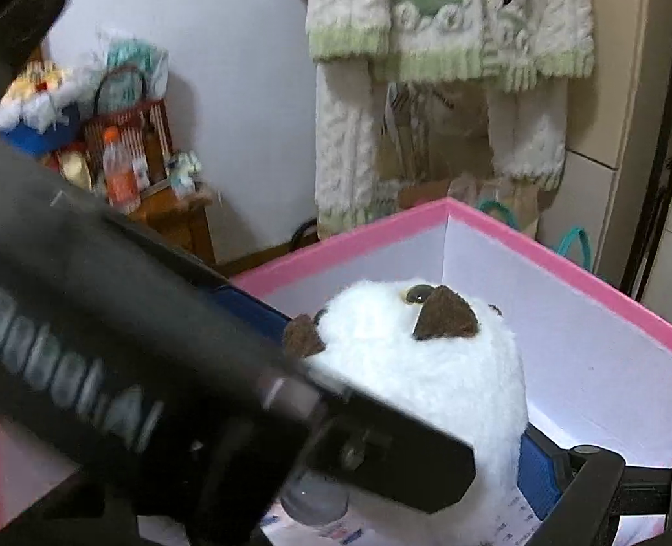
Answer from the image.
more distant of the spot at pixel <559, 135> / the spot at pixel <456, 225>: the spot at pixel <559, 135>
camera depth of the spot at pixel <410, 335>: 12.4 cm
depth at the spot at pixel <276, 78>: 130.5 cm
